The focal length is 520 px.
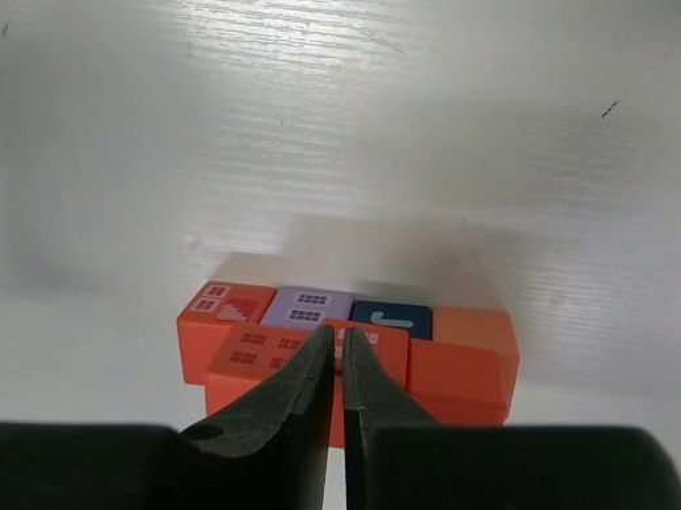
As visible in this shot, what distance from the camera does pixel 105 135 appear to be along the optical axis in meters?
0.192

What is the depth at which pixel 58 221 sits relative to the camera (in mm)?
210

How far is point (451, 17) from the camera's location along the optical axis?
0.159m

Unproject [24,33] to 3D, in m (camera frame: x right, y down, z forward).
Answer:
(-0.108, -0.076, 0.181)

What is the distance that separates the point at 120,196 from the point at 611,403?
212mm

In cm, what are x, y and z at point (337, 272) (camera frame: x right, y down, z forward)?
(-0.1, 0.7, 20.1)

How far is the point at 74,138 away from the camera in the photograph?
194 millimetres

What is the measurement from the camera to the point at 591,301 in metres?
0.189

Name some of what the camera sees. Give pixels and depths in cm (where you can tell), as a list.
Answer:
- red block (222,312): 18.8 cm
- purple block (307,307): 19.3 cm
- orange block (467,353): 16.6 cm
- dark blue block (384,319)

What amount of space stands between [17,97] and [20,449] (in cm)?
19.8

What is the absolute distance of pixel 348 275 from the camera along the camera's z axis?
0.200 m

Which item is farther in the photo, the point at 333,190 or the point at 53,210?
the point at 53,210

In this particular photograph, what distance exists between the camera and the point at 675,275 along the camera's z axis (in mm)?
180

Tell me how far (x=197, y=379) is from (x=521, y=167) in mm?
139

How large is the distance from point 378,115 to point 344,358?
0.093 meters

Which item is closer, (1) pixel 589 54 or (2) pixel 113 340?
(1) pixel 589 54

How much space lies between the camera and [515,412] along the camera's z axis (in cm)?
21.5

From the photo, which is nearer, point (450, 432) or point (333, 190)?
point (450, 432)
